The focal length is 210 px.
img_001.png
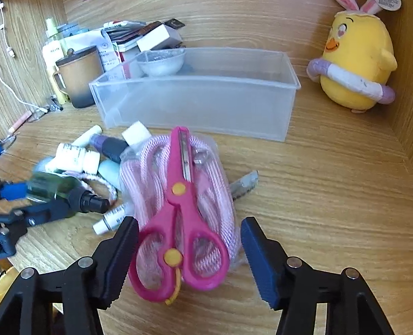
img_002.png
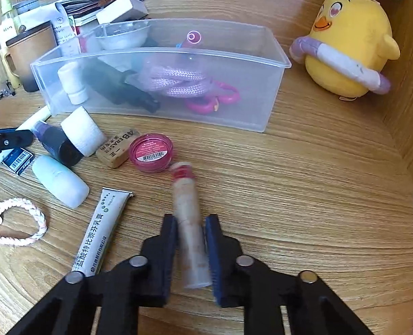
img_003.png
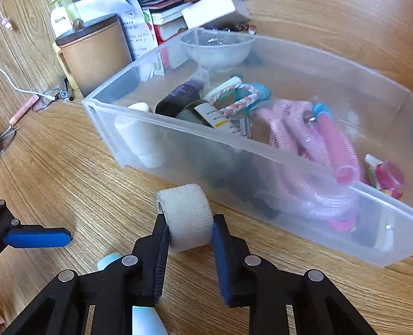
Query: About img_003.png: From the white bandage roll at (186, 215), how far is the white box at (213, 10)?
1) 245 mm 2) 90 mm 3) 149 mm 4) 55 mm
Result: 1)
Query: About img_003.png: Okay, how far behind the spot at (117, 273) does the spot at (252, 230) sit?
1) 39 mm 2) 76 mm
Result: 2)
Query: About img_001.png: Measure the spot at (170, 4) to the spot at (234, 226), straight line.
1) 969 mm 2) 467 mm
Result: 2)
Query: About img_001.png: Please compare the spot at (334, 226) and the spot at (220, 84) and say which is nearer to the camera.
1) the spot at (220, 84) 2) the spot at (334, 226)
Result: 2)
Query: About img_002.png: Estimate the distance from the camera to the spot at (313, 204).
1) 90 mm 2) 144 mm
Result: 2)
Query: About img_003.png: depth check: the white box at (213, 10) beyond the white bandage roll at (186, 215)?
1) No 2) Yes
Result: 2)
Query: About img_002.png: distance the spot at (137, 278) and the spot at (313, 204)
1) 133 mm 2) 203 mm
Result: 1)
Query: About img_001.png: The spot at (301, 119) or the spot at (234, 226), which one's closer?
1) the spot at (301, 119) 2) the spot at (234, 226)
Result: 2)
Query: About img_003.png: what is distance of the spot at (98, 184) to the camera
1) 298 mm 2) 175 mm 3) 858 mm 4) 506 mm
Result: 2)
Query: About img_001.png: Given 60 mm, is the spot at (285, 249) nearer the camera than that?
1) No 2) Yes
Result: 1)
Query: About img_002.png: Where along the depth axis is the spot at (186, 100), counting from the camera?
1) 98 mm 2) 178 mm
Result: 2)
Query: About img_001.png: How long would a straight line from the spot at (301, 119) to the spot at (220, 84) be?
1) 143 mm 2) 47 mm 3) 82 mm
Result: 1)
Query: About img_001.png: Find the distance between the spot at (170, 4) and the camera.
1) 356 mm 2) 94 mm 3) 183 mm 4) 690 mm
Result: 1)
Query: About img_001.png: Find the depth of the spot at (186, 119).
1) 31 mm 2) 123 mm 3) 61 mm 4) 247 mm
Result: 4)
